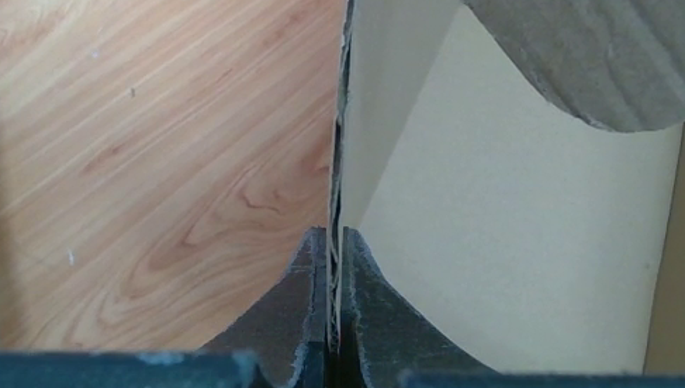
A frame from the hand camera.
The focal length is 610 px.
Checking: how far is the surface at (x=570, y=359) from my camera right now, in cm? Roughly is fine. 32 centimetres
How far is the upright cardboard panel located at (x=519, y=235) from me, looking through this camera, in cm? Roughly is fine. 33 centimetres
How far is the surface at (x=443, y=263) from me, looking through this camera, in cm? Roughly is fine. 32 centimetres
